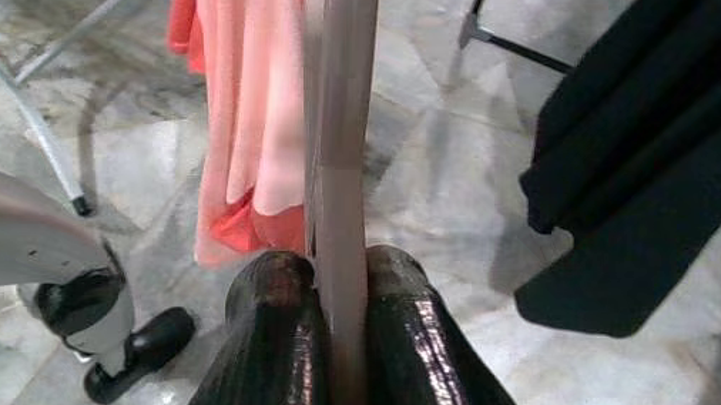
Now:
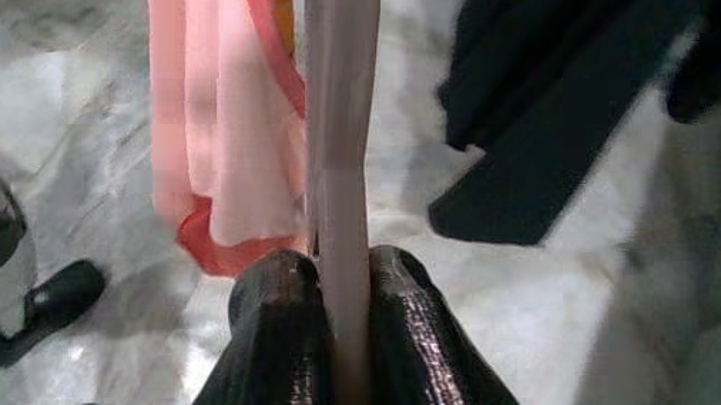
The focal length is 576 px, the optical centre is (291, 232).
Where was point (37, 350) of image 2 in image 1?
[134, 390]
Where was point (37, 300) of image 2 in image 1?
[136, 343]
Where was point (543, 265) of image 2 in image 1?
[631, 353]
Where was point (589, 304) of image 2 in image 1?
[680, 395]
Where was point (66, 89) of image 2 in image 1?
[176, 155]
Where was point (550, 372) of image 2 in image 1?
out of view
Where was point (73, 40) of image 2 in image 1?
[185, 111]
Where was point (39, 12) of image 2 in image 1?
[158, 85]
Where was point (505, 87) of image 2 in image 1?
[586, 183]
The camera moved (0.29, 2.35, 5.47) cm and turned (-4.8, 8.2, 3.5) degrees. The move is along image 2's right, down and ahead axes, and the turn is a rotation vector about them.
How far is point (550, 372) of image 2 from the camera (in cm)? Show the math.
Match in image 1: out of view, so can't triangulate
Depth by eye ≈ 77.7 cm
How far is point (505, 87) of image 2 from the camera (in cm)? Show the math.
Match in image 1: (586, 183)
Lens distortion: small
Without the rotation = (586, 183) rotated by (4.8, -8.2, -3.5) degrees = (486, 124)
Disparity in y = 124 − 87 = 37 px
Pixels from centre = 124 − 232 = -108 px
Depth = (focal length × move down − pixels from centre × move ahead) ÷ disparity = (576 × 2.35 − (-108) × 5.47) ÷ 37 = (1353.6 − (-590.76)) ÷ 37 = 1944.36 ÷ 37 = 52.6 cm
